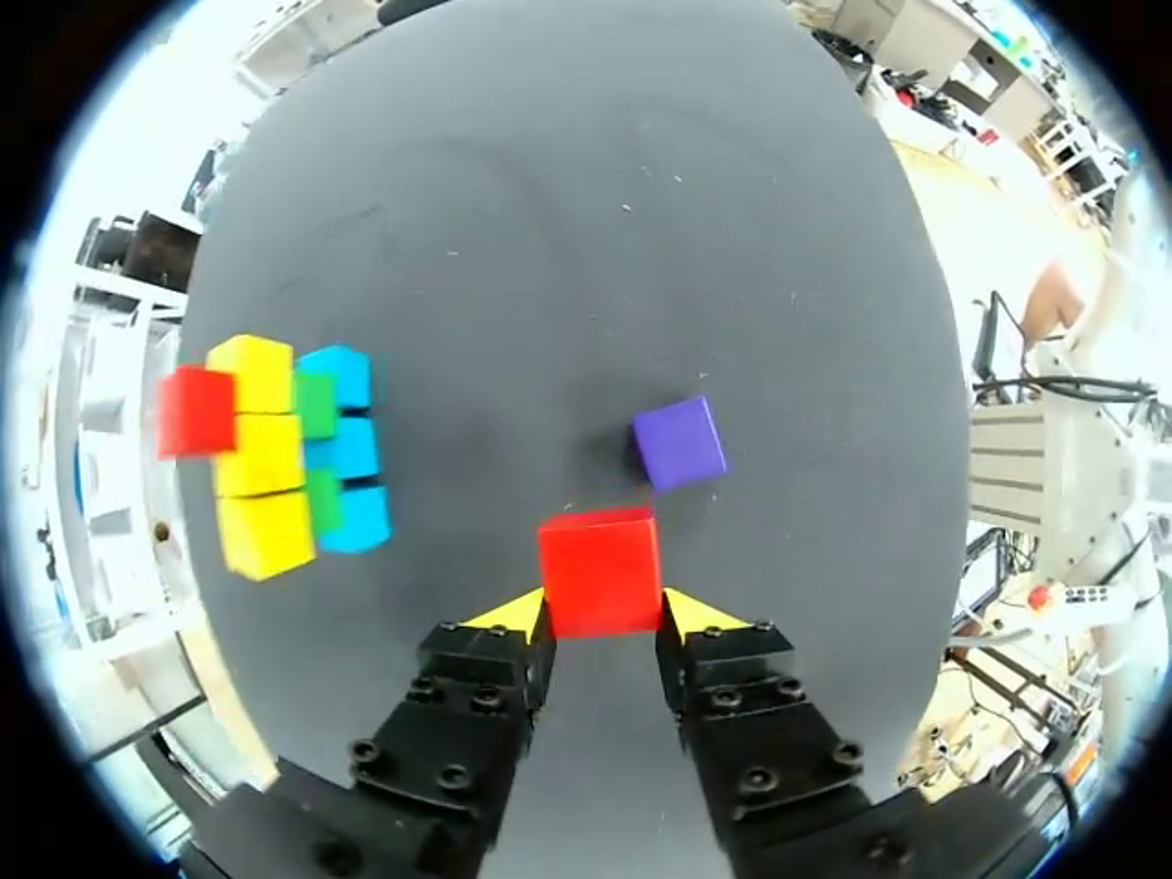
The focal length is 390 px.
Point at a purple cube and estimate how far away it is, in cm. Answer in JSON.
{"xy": [680, 444], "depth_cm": 14.0}
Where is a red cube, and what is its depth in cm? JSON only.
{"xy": [599, 568], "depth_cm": 9.2}
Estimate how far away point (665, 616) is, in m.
0.095
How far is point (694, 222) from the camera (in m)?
0.167
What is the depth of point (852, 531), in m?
0.163
